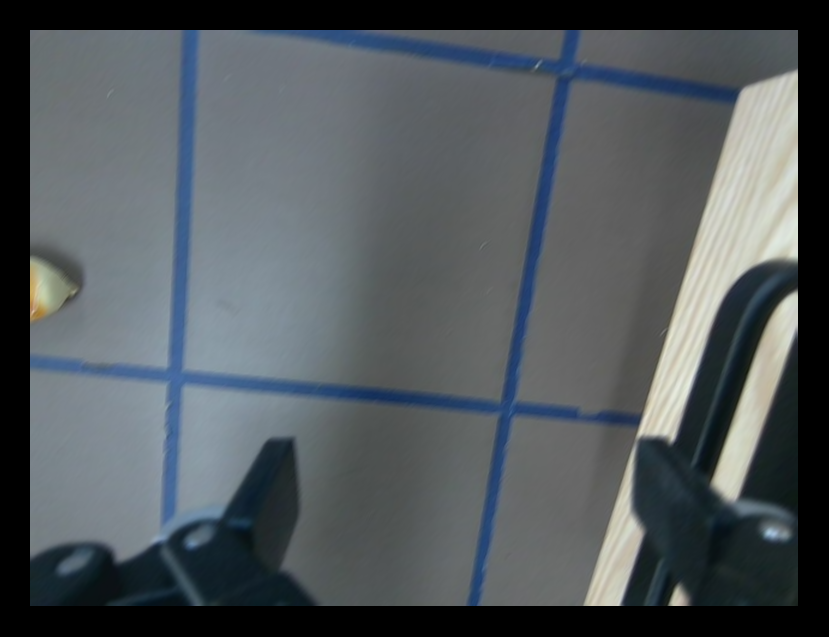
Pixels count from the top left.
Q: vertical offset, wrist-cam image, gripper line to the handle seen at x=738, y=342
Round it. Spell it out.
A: up three centimetres
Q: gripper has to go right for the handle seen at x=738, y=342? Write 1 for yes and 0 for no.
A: 1
